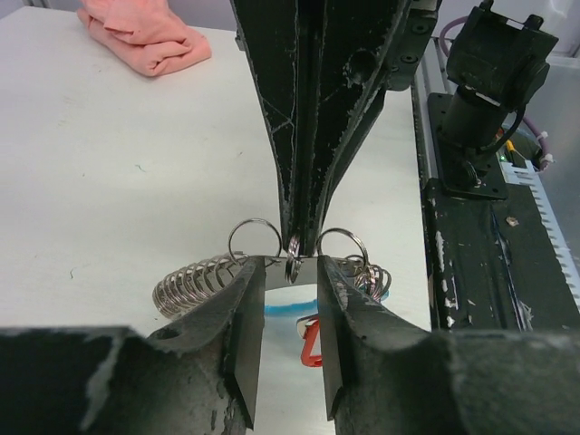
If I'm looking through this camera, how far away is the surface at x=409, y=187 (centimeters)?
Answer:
Roughly 39.0 centimeters.
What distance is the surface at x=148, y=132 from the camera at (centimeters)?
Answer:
Roughly 42.8 centimeters.
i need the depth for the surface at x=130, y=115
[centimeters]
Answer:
Roughly 44.8 centimeters.
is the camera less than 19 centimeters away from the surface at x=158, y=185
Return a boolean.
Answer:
False
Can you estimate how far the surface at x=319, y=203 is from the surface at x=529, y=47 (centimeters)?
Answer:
Roughly 30.1 centimeters.
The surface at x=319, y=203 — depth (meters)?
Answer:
Roughly 0.128 meters.
